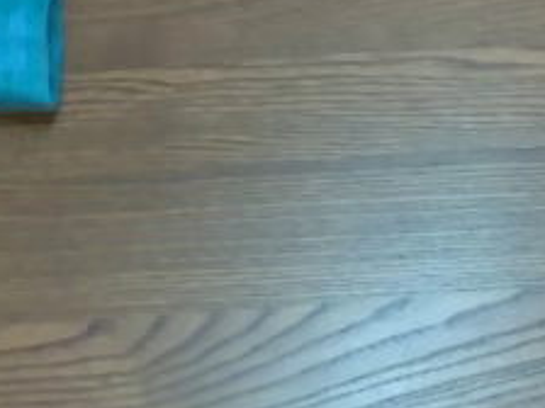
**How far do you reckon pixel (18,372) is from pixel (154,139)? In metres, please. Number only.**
0.16

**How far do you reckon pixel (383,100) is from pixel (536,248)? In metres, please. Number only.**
0.13

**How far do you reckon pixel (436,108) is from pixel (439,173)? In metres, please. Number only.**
0.05

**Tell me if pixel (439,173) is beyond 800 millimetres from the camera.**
Nope.

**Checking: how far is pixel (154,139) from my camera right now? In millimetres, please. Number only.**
499

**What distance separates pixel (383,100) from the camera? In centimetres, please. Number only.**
50

